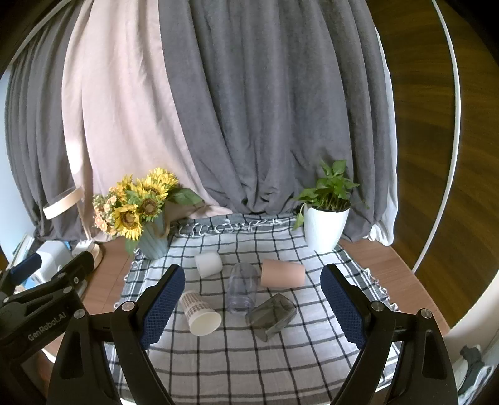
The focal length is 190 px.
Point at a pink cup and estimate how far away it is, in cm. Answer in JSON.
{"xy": [283, 273], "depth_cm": 43.5}
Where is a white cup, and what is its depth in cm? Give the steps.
Location: (208, 264)
Edges: (196, 267), (221, 259)
Apparent span = sqrt((221 - 196)^2 + (267 - 259)^2) = 26 px
Actual span: about 7.0 cm
Depth = focal length * actual span / apparent span = 190 * 7.0 / 26 = 51.2 cm
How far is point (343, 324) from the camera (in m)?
0.074
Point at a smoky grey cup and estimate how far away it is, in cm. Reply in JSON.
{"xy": [270, 315], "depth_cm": 38.1}
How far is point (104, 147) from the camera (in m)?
0.474
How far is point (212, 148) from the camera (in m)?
0.545
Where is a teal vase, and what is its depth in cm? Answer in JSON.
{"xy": [154, 241], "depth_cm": 53.2}
